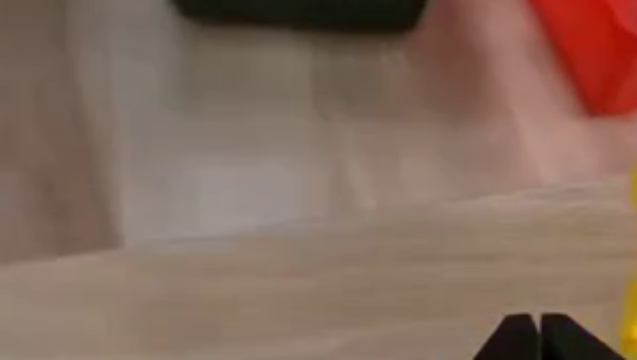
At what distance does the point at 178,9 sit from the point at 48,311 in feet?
0.432

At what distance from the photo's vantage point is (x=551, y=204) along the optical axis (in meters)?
0.176

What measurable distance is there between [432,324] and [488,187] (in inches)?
3.25

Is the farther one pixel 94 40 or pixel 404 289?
pixel 94 40

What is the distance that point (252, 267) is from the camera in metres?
0.169

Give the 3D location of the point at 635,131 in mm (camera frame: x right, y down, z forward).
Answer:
(115, -18, 241)

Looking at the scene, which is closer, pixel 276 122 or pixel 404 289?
pixel 404 289

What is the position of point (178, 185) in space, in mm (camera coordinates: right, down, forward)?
(-42, 2, 236)

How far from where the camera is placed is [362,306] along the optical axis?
16.2cm

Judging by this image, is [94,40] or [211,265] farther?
[94,40]

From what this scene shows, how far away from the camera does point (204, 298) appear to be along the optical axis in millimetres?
166

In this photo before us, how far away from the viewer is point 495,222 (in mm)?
173

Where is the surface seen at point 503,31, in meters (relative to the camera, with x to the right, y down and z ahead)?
(0.072, -0.058, 0.268)

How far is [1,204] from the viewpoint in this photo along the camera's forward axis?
23.4 cm

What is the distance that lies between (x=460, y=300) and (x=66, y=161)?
13.9 centimetres

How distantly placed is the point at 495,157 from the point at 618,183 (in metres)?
0.062

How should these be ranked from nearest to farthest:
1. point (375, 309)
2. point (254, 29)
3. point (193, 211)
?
1. point (375, 309)
2. point (193, 211)
3. point (254, 29)

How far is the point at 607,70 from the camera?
8.93 inches

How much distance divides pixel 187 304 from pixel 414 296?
51 mm

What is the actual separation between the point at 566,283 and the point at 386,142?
93 mm

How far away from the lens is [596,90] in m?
0.238

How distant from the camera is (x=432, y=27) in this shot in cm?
27.0

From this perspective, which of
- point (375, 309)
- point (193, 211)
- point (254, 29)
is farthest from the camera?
point (254, 29)
